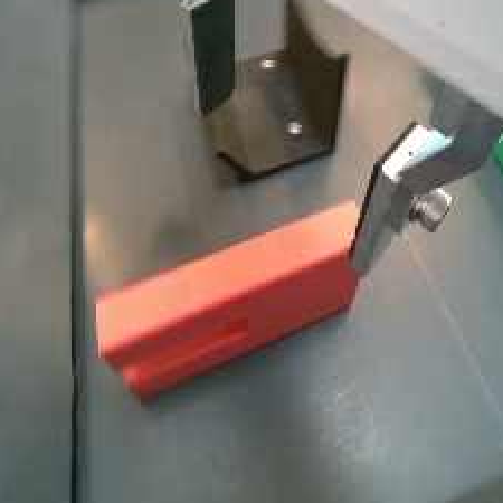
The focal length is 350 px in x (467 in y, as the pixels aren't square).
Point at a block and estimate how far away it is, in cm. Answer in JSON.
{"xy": [168, 329], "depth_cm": 17.9}
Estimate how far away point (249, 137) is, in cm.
31.4
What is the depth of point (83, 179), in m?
0.308
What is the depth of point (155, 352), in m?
0.188
